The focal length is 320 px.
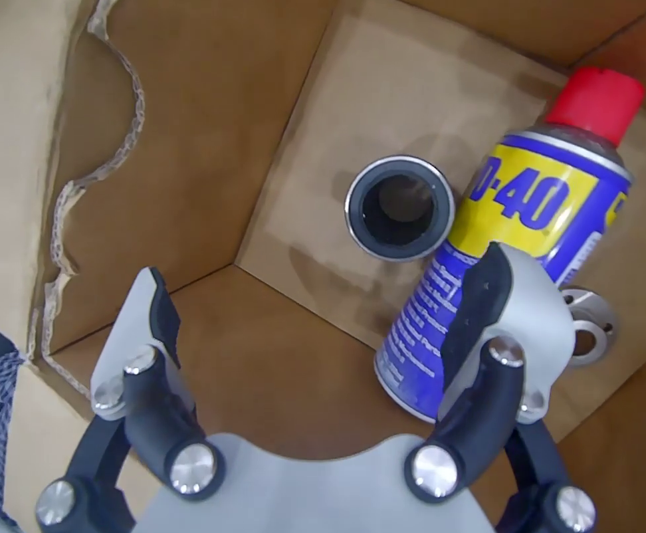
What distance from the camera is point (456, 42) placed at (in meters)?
0.171

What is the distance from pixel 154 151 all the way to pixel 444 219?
12.9cm

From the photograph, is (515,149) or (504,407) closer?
(504,407)

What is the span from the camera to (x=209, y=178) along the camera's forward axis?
17.2cm

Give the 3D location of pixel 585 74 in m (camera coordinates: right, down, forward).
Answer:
(0.115, -0.084, 0.124)

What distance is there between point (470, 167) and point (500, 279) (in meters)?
0.130

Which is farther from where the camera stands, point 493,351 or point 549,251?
point 549,251

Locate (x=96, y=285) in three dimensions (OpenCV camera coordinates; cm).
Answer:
(-10.3, 0.8, 14.1)

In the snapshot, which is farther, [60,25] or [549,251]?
[549,251]

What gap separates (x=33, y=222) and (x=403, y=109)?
0.193 m

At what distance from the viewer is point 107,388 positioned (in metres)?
0.079

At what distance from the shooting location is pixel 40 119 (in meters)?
0.091

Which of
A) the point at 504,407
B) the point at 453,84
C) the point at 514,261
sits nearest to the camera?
the point at 504,407

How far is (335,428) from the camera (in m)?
0.171

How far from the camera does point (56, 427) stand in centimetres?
13.0

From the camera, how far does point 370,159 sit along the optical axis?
209mm

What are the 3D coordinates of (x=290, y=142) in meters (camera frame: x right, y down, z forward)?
(-0.026, -0.089, 0.221)

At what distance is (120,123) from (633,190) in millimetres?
259

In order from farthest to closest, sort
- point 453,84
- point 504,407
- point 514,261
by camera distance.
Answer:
point 453,84 → point 514,261 → point 504,407

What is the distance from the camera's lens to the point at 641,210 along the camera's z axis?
6.62 inches

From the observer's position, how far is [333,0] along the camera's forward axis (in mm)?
179

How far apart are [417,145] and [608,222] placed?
0.111 metres

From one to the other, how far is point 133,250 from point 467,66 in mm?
209
